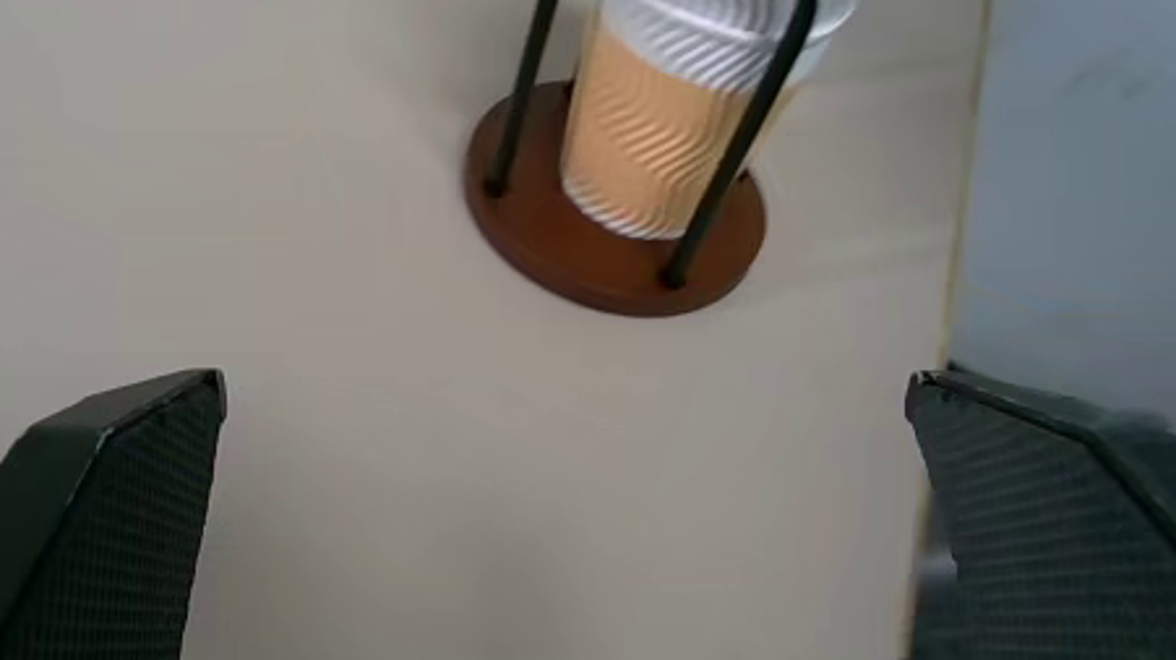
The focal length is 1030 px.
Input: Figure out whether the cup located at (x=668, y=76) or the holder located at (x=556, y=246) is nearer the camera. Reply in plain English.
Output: Looking at the holder located at (x=556, y=246) and the cup located at (x=668, y=76), what sits nearer the lens is the cup.
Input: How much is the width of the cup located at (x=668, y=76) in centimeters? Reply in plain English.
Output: Width-wise, the cup located at (x=668, y=76) comes in at 4.9 centimetres.
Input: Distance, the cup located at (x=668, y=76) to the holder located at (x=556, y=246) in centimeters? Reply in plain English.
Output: A straight line from the cup located at (x=668, y=76) to the holder located at (x=556, y=246) would be 6.7 centimetres long.
